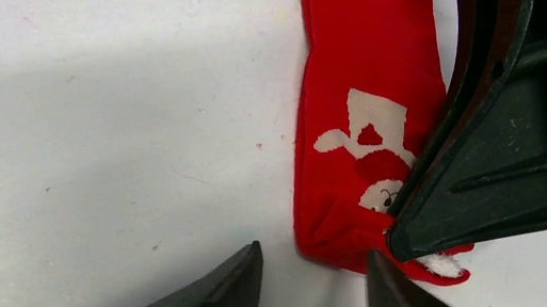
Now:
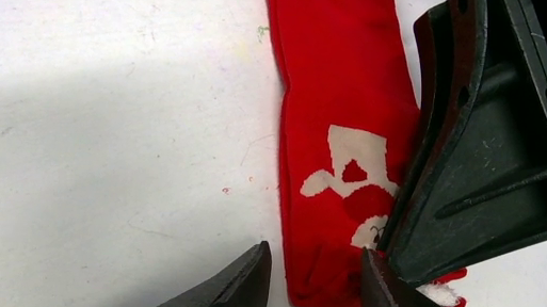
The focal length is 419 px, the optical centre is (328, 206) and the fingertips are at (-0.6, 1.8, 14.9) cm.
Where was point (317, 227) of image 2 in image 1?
[327, 182]
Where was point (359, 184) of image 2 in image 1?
[374, 148]
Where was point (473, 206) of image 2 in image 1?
[491, 184]
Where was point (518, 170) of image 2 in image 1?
[542, 153]
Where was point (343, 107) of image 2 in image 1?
[366, 73]
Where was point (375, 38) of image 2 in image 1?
[406, 9]
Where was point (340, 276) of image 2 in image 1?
[347, 234]
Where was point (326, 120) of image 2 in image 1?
[347, 84]
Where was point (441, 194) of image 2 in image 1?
[460, 168]
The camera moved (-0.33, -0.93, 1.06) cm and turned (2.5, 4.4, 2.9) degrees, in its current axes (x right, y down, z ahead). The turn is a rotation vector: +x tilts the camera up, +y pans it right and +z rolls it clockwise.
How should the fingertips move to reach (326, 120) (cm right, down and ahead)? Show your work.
Same point in image 1: (347, 84)
Lens distortion: too large to triangulate
Estimated depth ≈ 18.4 cm
Right of the camera = (x - centre x) · depth / focal length = (326 - 328) · 18.4 / 419 = -0.1 cm
Down from the camera = (y - centre y) · depth / focal length = (120 - 206) · 18.4 / 419 = -3.8 cm
Offset = (right, down, depth) - fingertips = (-0.1, -3.8, 18.4) - (-0.6, 1.8, 14.9) = (0.5, -5.6, 3.5) cm
Would the fingertips close on that exact spot? no
